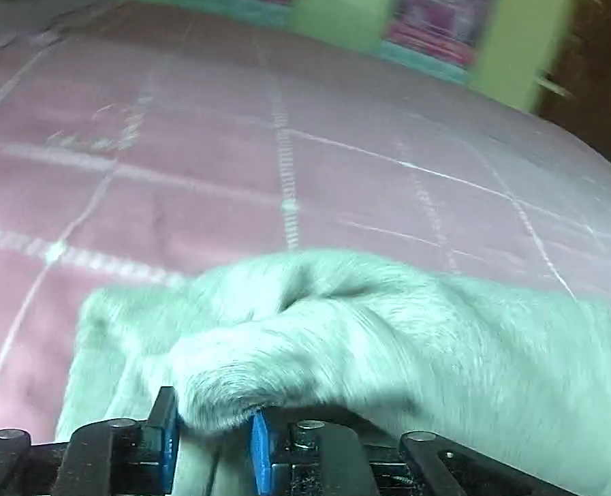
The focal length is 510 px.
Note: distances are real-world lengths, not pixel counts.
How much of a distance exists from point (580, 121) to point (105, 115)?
2.944 meters

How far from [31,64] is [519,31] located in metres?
1.943

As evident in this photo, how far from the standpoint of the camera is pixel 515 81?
1997 millimetres

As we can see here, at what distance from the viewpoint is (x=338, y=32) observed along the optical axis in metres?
1.794

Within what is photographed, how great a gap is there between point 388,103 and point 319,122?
0.888 feet

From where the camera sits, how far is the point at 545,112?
2.611 meters

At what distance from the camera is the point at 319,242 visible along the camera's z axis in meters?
0.398

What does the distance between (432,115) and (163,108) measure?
20.49 inches

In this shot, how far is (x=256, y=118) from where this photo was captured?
21.93 inches

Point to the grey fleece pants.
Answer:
(456, 352)

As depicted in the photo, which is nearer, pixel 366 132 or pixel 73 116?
pixel 73 116

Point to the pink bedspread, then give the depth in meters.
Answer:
[217, 162], 0.451 meters

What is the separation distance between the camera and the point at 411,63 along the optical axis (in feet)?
6.231

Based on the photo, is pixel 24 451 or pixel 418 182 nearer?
pixel 24 451

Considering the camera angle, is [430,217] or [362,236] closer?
[362,236]

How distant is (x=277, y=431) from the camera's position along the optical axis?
0.110 meters

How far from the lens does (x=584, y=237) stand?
0.639m

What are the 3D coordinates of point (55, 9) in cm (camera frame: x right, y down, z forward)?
(-44.3, -45.7, 80.1)

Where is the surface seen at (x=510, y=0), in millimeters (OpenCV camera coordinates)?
(865, -993, 1788)
